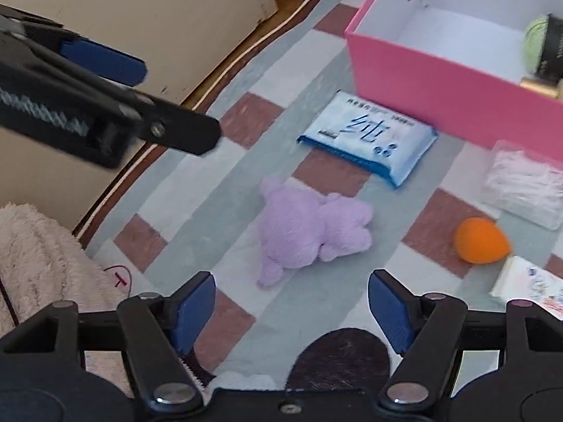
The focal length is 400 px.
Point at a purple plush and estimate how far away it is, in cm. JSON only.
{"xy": [305, 225], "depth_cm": 34.4}
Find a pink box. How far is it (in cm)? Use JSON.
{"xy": [437, 34], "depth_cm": 45.4}
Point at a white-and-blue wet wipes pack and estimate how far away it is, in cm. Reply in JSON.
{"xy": [363, 132], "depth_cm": 39.3}
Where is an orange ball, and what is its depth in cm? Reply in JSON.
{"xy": [481, 242], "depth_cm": 30.1}
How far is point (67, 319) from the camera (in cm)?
7.6
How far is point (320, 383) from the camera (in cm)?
30.9
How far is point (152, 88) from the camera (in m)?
0.459
